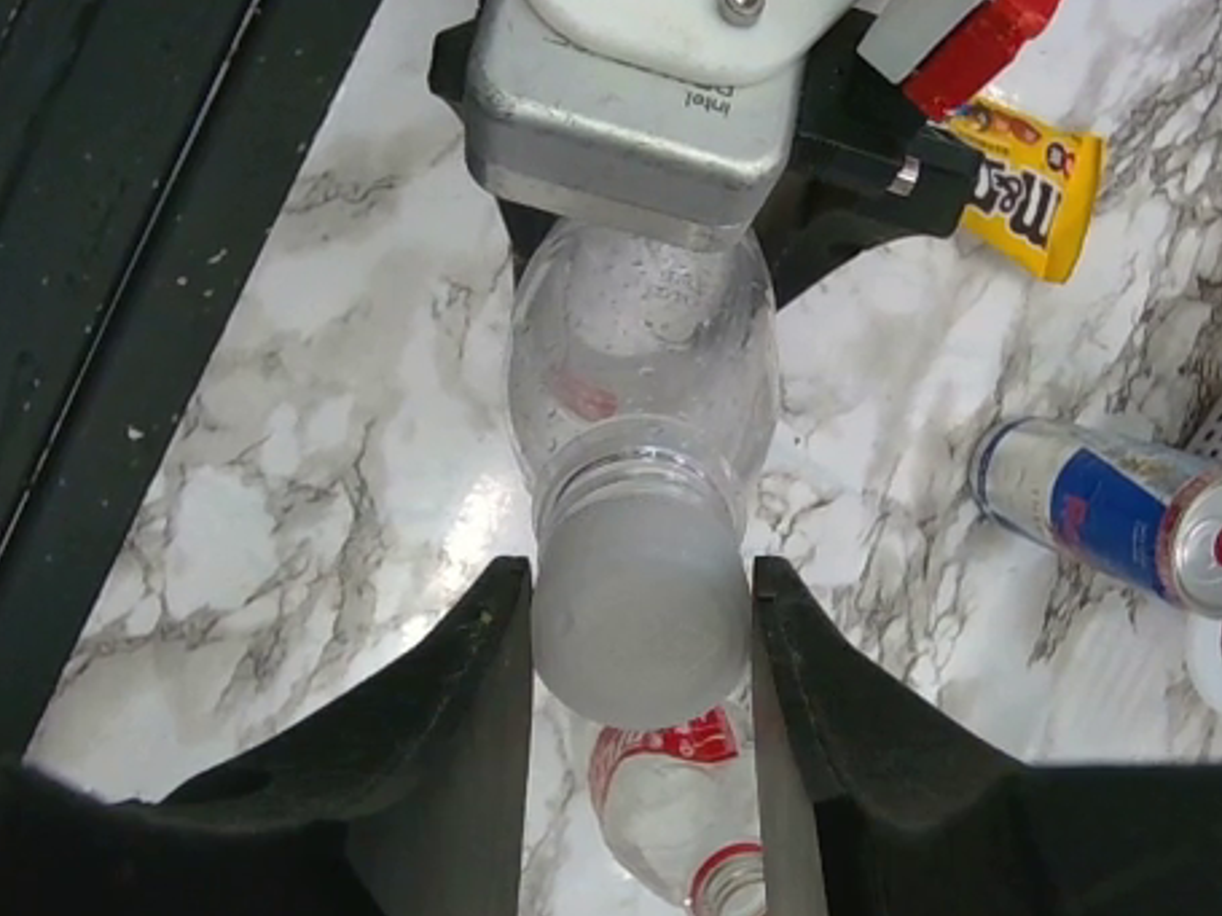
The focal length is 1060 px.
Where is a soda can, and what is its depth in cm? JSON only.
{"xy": [1193, 530], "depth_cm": 34.4}
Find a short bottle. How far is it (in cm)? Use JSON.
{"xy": [643, 358], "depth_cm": 16.4}
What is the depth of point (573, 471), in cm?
16.2
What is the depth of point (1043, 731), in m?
0.502
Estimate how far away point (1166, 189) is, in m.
0.470
